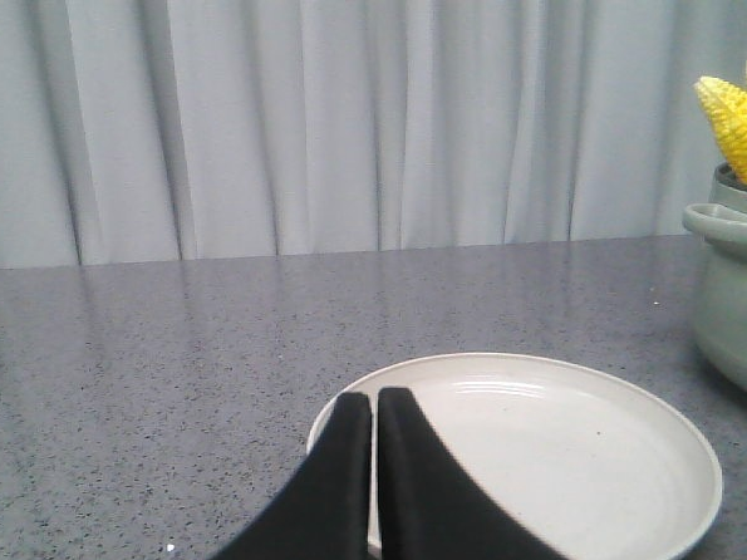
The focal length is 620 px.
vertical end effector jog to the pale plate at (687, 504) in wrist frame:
0.124 metres down
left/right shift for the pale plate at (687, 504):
0.143 metres to the right
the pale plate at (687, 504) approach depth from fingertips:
0.118 metres
